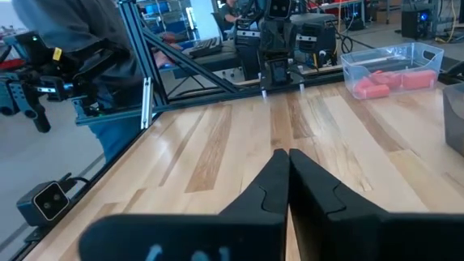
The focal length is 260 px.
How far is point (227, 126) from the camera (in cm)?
59.6
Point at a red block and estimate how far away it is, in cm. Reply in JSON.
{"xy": [416, 79], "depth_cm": 57.8}
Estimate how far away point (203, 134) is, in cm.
58.3
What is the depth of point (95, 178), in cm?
48.4
